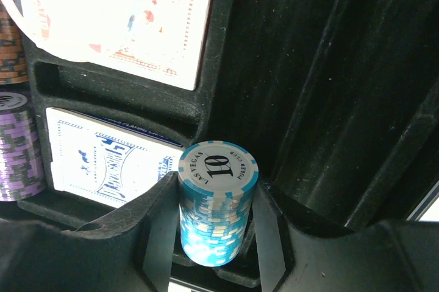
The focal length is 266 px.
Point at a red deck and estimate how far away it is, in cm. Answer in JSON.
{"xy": [129, 31], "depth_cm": 12.2}
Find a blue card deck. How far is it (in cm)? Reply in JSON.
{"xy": [108, 160], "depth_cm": 16.9}
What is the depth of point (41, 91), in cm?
15.6
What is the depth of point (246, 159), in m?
0.134
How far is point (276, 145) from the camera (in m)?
0.147
